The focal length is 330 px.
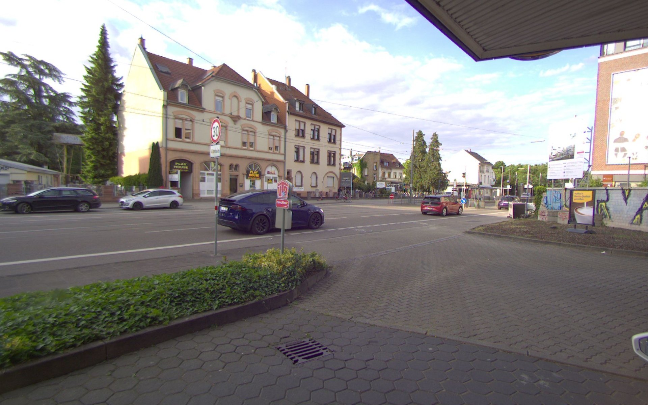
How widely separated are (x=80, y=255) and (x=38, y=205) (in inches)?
626

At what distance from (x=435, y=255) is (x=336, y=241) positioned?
3.40m

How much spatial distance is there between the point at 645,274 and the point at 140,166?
131 ft

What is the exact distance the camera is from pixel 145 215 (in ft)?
56.2

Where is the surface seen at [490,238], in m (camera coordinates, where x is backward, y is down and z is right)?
(-11.58, 1.12, 5.72)

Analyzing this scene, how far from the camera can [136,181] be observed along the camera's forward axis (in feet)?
108

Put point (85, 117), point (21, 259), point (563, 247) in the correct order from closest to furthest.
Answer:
point (21, 259) < point (563, 247) < point (85, 117)

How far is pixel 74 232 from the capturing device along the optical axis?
11.0 meters

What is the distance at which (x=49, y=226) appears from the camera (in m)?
12.5

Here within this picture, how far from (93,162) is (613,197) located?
4771 cm

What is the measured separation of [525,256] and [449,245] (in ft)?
8.05

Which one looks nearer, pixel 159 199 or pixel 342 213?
pixel 342 213

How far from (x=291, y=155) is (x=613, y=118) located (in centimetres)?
3524

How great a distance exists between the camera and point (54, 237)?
10.2 metres

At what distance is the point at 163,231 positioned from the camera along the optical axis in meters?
12.0

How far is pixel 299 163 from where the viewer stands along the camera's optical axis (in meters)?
47.0

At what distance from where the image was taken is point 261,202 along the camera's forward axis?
1285 centimetres

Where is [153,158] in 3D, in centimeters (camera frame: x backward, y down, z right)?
(-3160, -427, -1644)

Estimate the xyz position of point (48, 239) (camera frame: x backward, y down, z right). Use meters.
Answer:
(-9.74, 0.98, -8.16)

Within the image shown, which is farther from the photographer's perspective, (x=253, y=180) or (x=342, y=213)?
(x=253, y=180)

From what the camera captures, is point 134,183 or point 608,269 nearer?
point 608,269

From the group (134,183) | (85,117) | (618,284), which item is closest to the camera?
(618,284)

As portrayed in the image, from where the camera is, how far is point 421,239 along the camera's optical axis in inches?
452
